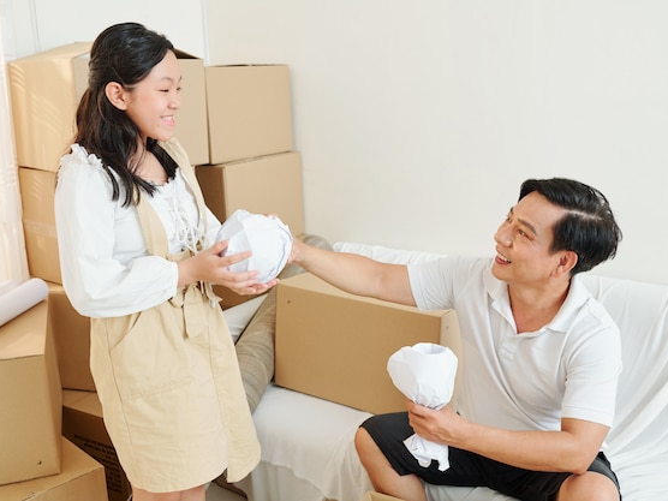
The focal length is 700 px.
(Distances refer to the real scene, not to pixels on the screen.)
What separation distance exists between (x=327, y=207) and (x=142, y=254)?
4.79ft

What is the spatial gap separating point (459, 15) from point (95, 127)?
1.37m

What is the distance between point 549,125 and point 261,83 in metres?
1.09

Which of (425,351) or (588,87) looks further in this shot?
(588,87)

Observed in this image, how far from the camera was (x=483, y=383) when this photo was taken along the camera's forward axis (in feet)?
5.36

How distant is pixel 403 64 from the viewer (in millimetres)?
2496

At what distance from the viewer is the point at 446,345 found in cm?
202

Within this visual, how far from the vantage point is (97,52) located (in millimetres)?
1457

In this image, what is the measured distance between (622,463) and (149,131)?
56.3 inches

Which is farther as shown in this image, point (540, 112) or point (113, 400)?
point (540, 112)

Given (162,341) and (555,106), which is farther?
(555,106)

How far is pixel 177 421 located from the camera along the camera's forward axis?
1459 mm

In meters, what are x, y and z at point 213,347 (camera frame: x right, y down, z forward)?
(-0.27, 0.22, 1.55)

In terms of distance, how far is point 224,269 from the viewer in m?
1.39

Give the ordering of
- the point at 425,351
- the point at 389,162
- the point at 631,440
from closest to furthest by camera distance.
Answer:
the point at 425,351
the point at 631,440
the point at 389,162

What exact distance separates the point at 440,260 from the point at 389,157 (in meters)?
0.90

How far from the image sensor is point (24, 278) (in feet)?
7.39

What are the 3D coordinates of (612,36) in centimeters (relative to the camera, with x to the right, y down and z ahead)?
(82, -63, 205)

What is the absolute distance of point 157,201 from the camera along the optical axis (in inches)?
58.4

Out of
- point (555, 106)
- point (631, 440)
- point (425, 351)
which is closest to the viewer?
point (425, 351)

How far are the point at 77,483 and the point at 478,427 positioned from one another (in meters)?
1.10

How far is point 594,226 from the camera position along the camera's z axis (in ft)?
4.75

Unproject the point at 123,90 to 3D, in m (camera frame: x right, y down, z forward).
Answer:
(-0.44, -0.33, 1.44)
